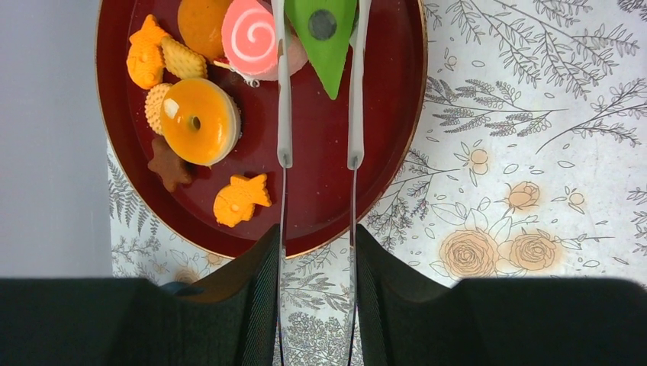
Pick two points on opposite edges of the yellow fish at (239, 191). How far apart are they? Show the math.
Real span: about 4.0 cm
Endpoints: (236, 175), (245, 220)
Apparent span = sqrt((245 - 236)^2 + (220 - 175)^2) = 46 px
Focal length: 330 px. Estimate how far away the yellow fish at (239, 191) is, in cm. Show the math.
Distance from the camera = focal length * real span / apparent span = 330 * 4.0 / 46 = 28.7 cm
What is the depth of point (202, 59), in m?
0.27
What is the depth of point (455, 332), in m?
0.04
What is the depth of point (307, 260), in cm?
28.9
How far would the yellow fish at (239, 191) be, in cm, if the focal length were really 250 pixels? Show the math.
Distance from the camera = focal length * real span / apparent span = 250 * 4.0 / 46 = 21.7 cm
